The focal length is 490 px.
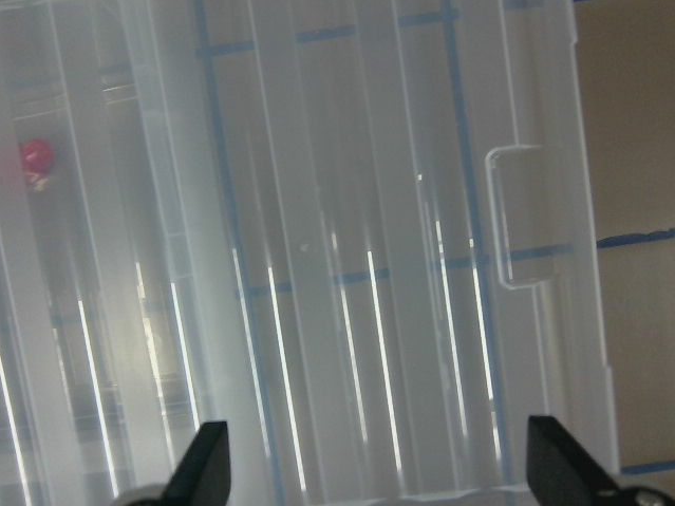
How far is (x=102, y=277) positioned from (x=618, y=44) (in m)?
0.541

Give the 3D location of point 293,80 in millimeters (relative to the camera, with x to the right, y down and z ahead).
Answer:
(-43, -167, 476)

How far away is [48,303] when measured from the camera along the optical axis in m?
0.474

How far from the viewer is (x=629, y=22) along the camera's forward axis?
0.464 meters

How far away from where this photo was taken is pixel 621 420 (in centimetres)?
50.1

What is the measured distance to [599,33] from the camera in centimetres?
46.6

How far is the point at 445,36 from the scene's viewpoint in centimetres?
46.9

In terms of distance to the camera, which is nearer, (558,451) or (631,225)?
(558,451)

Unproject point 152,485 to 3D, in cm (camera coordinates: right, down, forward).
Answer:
(-17.5, 22.0, 46.5)

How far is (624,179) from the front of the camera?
18.81 inches

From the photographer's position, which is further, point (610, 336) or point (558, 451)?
point (610, 336)

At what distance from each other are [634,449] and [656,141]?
1.028 feet

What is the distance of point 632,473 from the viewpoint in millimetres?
506

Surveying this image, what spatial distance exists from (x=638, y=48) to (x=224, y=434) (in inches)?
20.47

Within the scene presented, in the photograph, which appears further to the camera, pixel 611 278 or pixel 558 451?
pixel 611 278

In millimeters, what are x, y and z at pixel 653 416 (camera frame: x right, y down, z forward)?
(324, 168, 500)

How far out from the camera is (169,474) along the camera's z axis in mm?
484

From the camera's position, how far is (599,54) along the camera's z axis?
0.467 metres

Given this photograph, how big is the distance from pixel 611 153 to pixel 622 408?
0.846ft

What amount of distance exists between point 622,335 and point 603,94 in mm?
239

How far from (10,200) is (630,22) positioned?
0.617 metres
